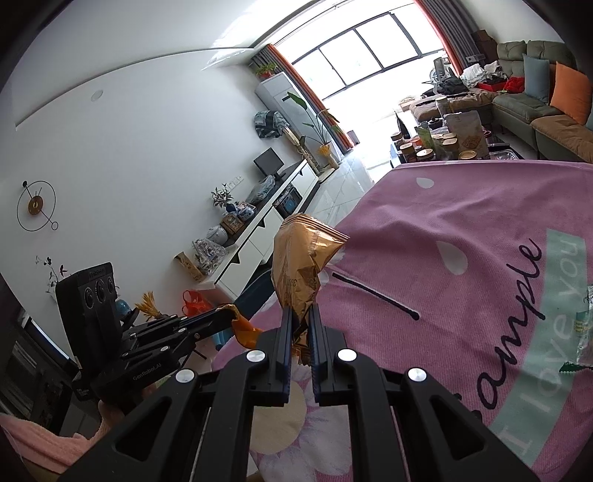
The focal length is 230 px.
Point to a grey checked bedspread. I don't see any grey checked bedspread in this image.
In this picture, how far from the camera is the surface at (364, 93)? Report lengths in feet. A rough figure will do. 12 ft.
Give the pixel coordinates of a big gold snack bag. (300, 259)
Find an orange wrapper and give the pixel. (246, 329)
